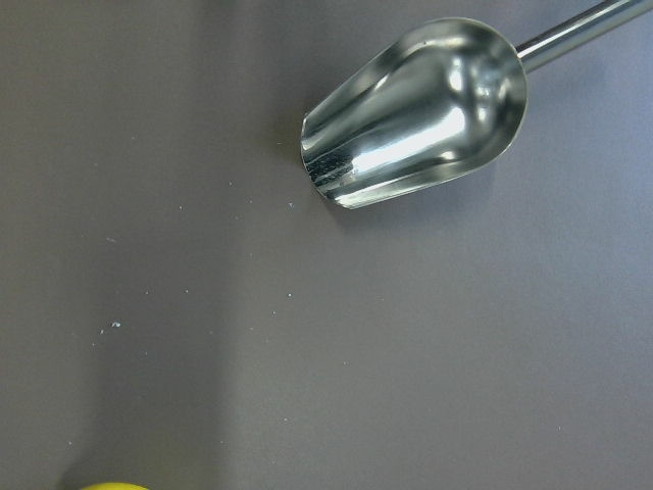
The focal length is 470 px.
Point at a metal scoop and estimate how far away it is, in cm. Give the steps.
Pixel: (418, 113)
Endpoints: (433, 20), (513, 137)
Apparent size = √((513 - 433)² + (137 - 20)²) = 142 px
Actual size ≈ 8.9 cm
Distance from the camera = focal length × actual size / apparent size = 470 × 8.9 / 142 = 29.5 cm
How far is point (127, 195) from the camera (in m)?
0.323
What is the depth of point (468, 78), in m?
0.308
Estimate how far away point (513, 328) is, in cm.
34.3
